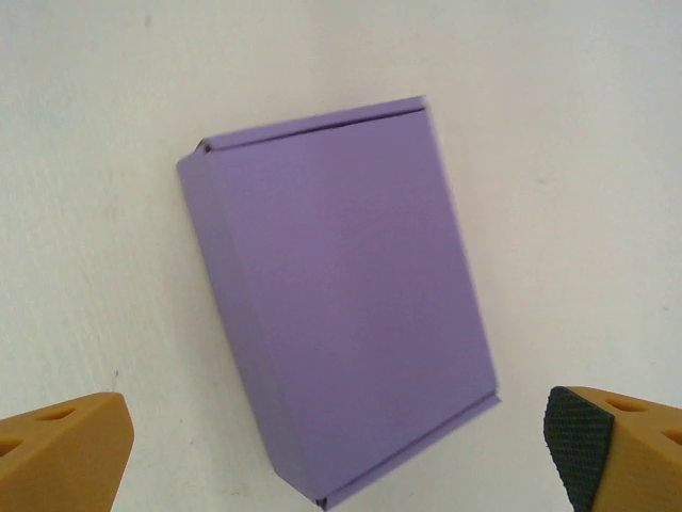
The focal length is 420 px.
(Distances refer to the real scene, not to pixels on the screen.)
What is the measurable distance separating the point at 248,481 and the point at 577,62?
0.33 meters

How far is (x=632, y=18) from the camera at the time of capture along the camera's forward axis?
315mm

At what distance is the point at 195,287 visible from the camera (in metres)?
0.18

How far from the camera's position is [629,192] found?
0.32m

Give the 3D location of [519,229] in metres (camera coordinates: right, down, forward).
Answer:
(0.112, -0.016, 0.265)

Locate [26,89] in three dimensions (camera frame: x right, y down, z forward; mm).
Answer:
(-118, -62, 154)

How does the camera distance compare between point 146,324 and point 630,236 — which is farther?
point 630,236

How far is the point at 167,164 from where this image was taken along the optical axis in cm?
17.5

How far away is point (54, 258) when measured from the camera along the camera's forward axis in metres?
0.16

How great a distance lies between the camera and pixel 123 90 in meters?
0.17

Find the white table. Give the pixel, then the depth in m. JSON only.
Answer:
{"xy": [575, 128], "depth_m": 0.288}

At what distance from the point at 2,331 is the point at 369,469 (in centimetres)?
14.7

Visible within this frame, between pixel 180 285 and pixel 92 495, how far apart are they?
0.342 feet

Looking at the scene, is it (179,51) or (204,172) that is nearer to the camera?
(204,172)

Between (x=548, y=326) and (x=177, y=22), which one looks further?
(x=548, y=326)

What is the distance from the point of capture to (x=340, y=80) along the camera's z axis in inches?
8.26

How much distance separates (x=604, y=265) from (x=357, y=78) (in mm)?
227

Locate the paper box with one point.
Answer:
(341, 288)

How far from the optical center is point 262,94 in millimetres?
193
